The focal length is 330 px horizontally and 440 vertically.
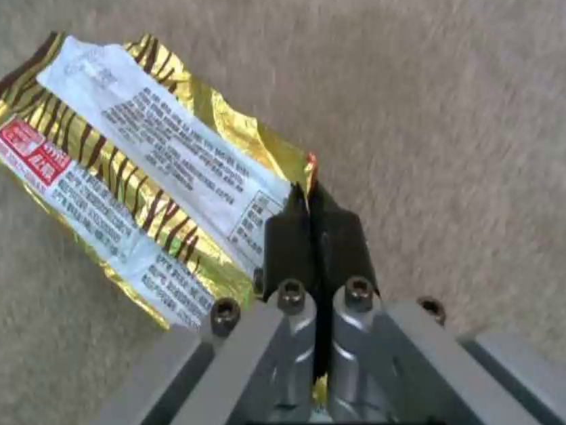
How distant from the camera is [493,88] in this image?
18.9 centimetres

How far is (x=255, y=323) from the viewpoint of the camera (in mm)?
81

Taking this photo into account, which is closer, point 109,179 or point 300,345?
point 300,345

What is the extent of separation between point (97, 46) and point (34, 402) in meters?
0.121

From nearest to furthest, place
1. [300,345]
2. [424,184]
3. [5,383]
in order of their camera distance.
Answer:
[300,345], [5,383], [424,184]

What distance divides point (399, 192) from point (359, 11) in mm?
81

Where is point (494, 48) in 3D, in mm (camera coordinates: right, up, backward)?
(124, 72, -195)

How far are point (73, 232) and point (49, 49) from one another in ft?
0.226

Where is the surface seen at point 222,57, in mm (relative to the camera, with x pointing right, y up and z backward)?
(-31, 60, -169)

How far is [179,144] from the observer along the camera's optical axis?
150mm

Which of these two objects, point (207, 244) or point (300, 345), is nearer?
point (300, 345)

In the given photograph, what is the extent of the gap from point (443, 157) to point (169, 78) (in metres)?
0.144

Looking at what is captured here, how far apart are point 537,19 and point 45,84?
0.895ft

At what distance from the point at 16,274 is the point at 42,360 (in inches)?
1.21

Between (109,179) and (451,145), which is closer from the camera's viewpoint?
(109,179)

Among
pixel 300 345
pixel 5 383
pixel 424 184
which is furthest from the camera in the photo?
pixel 424 184

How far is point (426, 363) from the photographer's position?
70 mm

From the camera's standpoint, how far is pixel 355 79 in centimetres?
17.8

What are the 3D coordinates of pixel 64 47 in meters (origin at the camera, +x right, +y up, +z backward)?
(-0.103, 0.059, -0.151)

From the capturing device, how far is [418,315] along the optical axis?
0.265 ft

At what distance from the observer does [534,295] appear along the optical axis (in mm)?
170

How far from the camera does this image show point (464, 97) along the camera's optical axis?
7.31 inches

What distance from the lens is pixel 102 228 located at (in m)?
0.139
